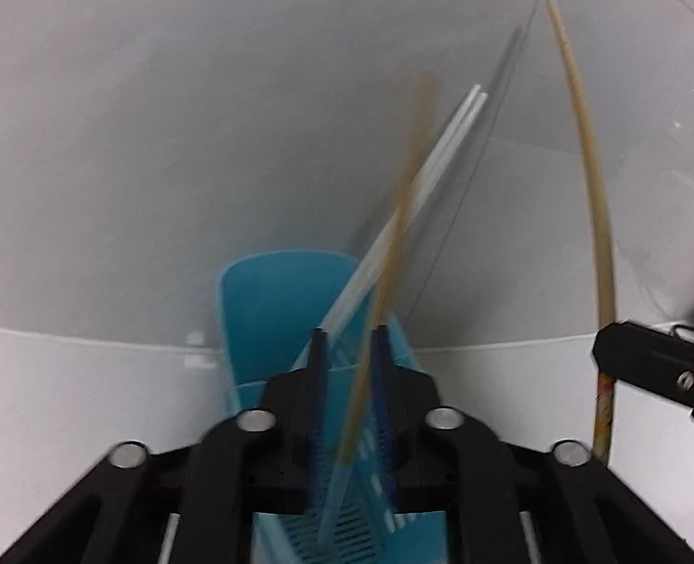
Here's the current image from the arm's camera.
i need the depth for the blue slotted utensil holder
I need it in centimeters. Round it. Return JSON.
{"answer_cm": 22}

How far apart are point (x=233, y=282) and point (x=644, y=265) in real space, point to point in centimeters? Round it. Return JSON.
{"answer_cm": 37}

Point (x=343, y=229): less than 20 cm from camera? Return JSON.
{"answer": false}

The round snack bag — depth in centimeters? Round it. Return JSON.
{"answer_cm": null}

